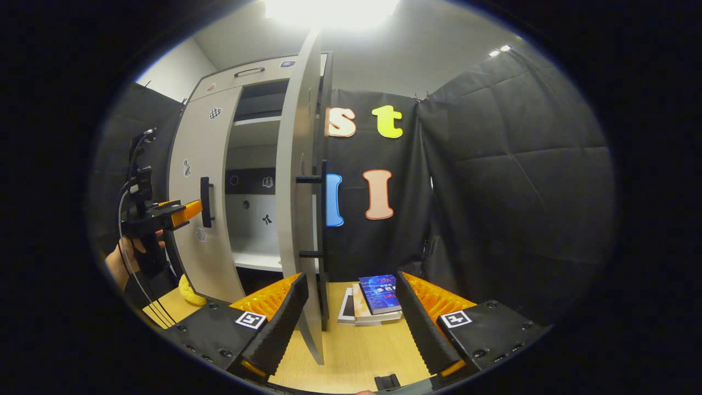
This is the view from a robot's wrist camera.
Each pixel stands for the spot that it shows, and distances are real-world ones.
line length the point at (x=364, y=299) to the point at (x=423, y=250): 0.262 m.
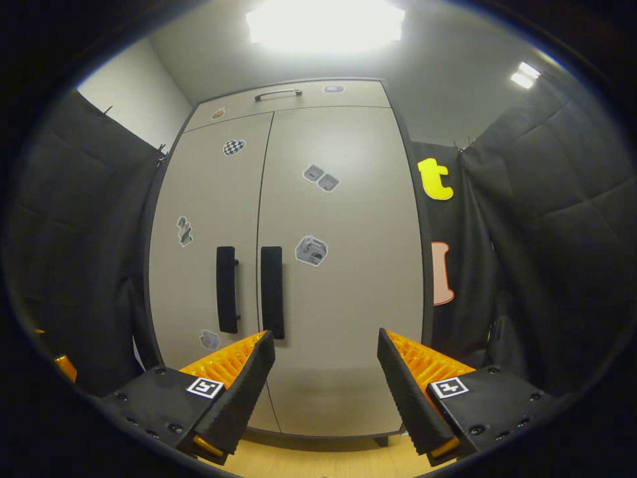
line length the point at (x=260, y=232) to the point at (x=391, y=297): 0.226 m.
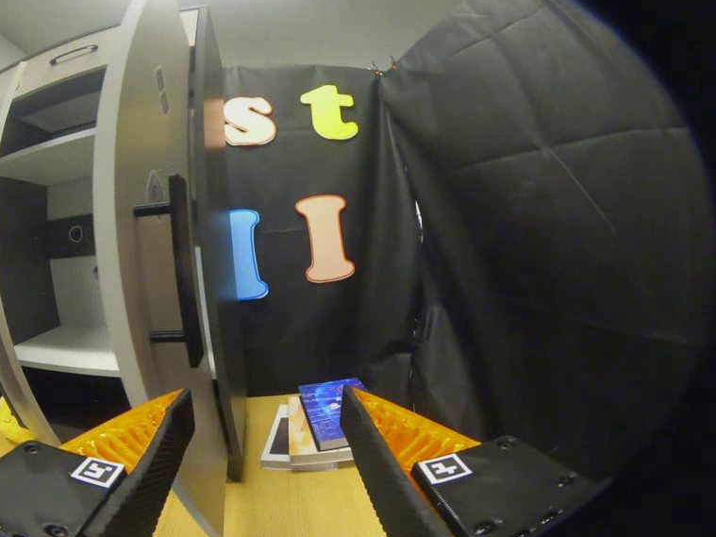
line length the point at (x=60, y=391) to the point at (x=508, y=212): 0.565 m.
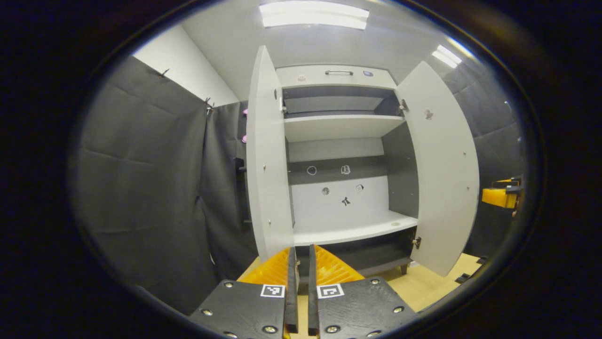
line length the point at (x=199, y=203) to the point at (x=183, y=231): 0.254 m.
